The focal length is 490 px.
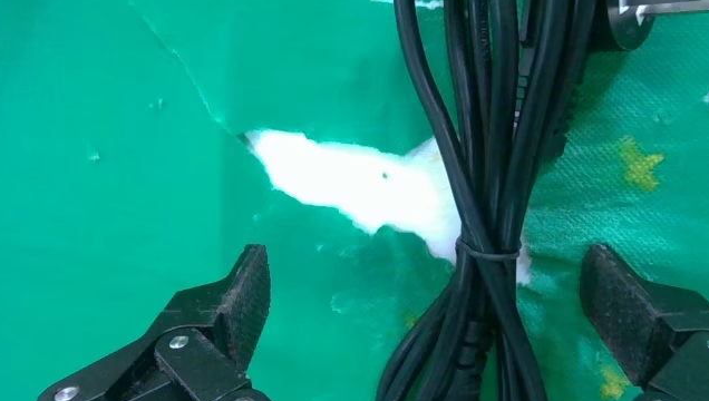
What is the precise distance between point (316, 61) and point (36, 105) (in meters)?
0.143

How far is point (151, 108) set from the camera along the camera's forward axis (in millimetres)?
215

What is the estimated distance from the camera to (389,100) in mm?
175

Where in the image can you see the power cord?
(484, 184)

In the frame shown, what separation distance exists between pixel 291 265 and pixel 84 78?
0.414 feet

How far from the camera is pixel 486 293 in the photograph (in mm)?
141

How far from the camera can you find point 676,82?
140 millimetres

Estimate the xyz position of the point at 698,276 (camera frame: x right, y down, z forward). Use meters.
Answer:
(0.108, 0.024, 0.141)

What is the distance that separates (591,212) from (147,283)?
0.619 feet

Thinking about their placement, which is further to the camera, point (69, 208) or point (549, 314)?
point (69, 208)

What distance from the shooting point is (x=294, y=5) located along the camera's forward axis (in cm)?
18.6

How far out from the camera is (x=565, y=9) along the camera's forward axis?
4.59 inches

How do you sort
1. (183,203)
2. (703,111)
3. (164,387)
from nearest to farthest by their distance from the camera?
1. (164,387)
2. (703,111)
3. (183,203)

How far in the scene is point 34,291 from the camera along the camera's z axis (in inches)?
9.96

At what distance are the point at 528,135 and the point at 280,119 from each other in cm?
10.1

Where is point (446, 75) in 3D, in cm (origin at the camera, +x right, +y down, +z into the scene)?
(3.2, -4.2, 16.5)

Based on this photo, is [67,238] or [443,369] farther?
[67,238]

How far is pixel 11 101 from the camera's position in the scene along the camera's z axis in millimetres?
244
